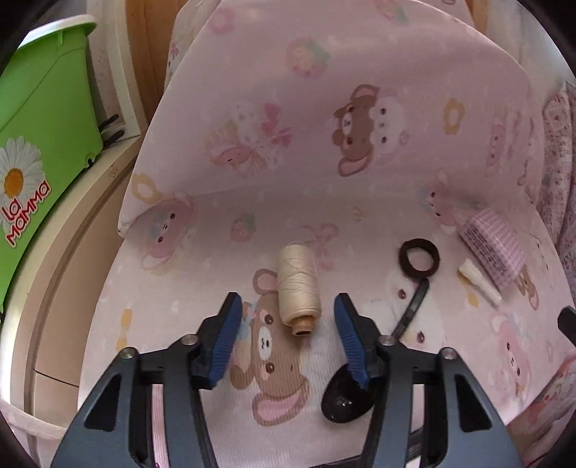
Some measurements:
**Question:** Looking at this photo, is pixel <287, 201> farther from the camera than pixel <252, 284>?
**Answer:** yes

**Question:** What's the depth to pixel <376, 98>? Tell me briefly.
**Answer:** About 134 millimetres from the camera.

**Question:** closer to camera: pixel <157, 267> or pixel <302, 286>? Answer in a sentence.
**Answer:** Pixel <302, 286> is nearer the lens.

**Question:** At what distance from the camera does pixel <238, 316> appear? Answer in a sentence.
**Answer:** The camera is 114 millimetres from pixel <238, 316>.

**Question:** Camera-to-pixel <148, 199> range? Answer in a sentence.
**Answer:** I'd estimate 149 millimetres.

